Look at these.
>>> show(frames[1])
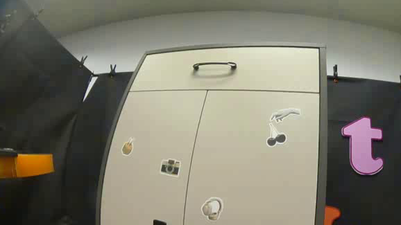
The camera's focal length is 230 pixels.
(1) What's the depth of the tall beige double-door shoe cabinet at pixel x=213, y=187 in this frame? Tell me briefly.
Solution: Estimated at 442 millimetres.
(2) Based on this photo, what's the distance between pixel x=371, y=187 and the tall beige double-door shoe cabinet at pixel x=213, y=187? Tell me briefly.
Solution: About 728 millimetres apart.
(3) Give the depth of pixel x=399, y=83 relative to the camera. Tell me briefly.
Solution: The depth is 842 millimetres.
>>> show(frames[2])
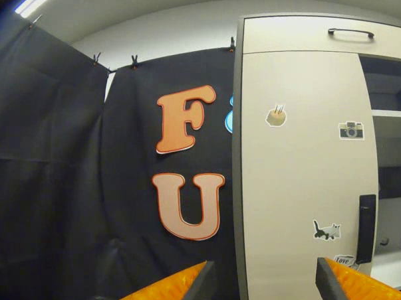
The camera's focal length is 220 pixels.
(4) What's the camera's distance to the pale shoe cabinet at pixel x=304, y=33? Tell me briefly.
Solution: Looks like 387 millimetres.
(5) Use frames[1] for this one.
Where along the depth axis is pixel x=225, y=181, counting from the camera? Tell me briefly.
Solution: About 440 millimetres from the camera.
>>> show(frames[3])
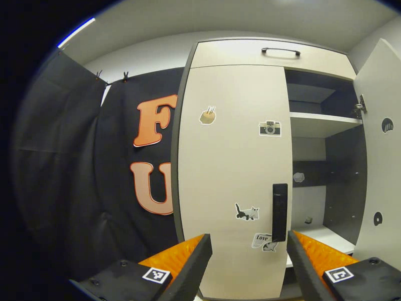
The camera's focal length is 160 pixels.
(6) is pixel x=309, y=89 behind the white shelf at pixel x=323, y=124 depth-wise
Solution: yes
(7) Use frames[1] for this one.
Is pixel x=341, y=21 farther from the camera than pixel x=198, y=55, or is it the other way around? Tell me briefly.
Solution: That would be pixel x=341, y=21.
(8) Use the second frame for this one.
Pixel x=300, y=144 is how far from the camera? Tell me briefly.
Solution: Looks like 349 millimetres.
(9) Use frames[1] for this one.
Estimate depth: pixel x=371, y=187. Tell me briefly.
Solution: Approximately 670 millimetres.
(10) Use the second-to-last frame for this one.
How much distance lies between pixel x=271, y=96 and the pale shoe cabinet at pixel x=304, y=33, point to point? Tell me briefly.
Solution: That's roughly 217 millimetres.
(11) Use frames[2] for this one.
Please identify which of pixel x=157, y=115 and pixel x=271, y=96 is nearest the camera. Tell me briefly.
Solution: The closer one is pixel x=271, y=96.
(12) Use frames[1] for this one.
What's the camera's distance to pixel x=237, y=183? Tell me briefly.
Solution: Estimated at 428 millimetres.
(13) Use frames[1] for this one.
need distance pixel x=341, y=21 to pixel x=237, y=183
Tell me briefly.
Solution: I get 2247 millimetres.
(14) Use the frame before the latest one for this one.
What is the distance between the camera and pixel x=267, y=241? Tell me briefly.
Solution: I'd estimate 345 millimetres.
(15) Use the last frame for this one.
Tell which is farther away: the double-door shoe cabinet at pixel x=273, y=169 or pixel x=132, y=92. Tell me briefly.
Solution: Pixel x=132, y=92 is more distant.
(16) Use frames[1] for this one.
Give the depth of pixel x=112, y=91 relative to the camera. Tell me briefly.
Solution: Its depth is about 1294 millimetres.
